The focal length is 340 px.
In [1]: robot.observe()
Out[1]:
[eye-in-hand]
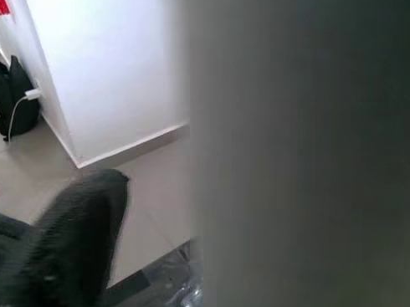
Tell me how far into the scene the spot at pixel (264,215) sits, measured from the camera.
It's about 0.097 metres away.
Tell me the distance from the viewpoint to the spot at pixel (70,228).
That's 0.070 metres.
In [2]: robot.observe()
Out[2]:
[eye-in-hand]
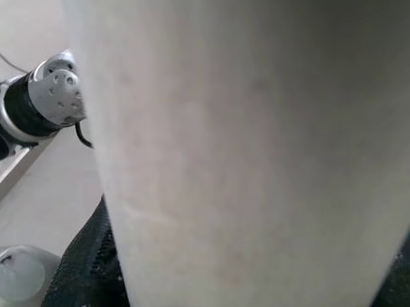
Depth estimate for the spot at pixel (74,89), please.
That's 0.285 metres.
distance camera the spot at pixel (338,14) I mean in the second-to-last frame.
It's roughly 0.080 metres from the lens.
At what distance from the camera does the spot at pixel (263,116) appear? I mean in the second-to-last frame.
Roughly 0.099 metres from the viewpoint.
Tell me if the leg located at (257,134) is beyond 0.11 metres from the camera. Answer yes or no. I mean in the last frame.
No.
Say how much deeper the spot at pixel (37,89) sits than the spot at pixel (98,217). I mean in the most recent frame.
Roughly 0.218 metres farther from the camera.
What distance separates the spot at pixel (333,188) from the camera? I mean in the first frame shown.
0.063 metres or so.
